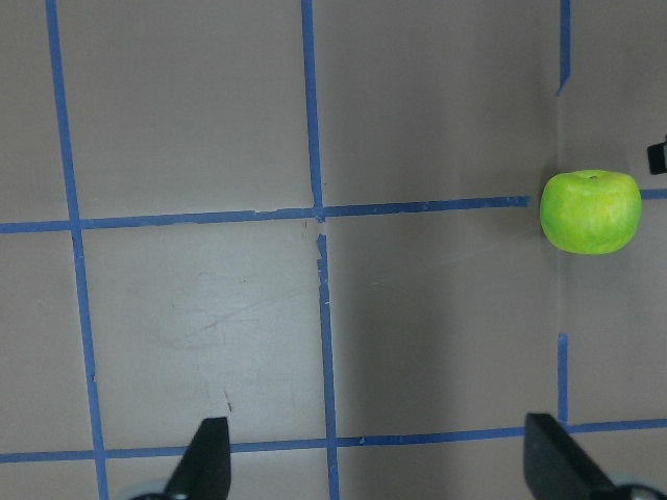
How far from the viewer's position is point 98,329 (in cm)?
48.5

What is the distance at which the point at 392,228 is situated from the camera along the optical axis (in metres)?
0.476

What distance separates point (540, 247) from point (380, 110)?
0.207m

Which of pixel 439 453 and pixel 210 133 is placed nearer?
pixel 210 133

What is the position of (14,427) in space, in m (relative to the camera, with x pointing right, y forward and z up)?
(-0.332, 0.495, -0.181)

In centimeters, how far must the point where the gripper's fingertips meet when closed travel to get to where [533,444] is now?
4.9

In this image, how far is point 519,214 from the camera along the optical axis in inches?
18.72

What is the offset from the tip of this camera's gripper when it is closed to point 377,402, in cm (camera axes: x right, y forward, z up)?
(3.0, 33.6, -9.7)

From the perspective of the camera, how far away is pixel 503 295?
48.4 centimetres

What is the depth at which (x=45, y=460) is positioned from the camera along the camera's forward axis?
50.0cm

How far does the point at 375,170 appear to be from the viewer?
47.0 cm

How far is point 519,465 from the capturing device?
1.657 feet

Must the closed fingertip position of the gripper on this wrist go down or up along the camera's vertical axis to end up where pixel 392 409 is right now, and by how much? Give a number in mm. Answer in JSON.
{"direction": "down", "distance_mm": 105}

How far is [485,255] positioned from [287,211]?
20.1 centimetres

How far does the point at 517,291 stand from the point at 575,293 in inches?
2.32

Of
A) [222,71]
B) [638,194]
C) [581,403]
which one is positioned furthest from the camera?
[581,403]

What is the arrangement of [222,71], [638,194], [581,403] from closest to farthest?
[638,194]
[222,71]
[581,403]

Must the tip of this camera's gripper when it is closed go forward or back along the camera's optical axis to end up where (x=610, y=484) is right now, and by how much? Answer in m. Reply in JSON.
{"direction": "back", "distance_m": 0.049}

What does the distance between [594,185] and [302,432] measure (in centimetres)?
36.2

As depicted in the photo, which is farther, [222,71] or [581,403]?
[581,403]

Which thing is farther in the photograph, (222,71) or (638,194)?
(222,71)

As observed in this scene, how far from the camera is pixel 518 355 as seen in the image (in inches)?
19.35

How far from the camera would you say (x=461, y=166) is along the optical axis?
470 millimetres

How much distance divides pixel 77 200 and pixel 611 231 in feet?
1.601

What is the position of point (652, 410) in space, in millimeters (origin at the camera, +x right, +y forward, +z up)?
(329, 500, -165)

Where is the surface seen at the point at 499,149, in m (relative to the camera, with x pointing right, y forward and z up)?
(0.158, 0.468, 0.099)

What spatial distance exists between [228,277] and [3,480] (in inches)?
12.72
